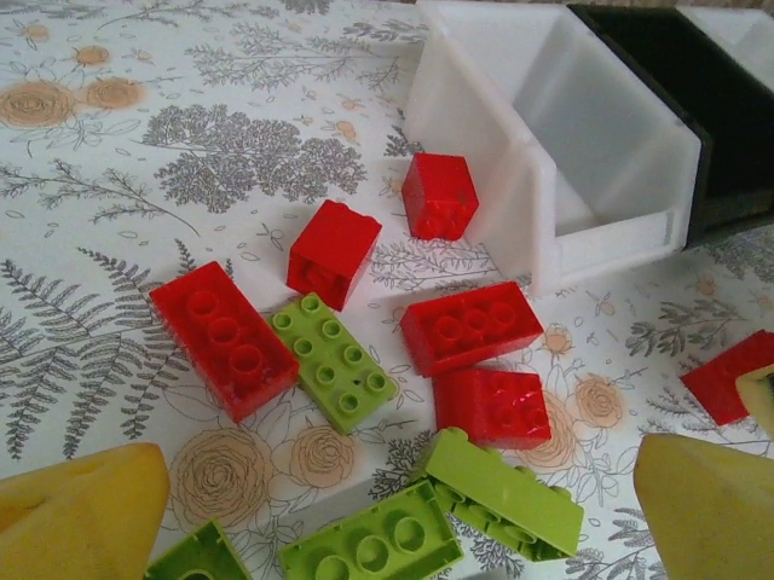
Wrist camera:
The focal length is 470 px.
longest side of the lime green lego at (347, 386): 6.1 cm.
the lime green lego at (347, 386) real width: 3.1 cm.
nearer to lens (the lime green lego at (347, 386) / the lime green brick at (533, 518)): The lime green brick.
distance the lime green brick at (533, 518) to the lime green lego at (347, 386): 9.1 cm.
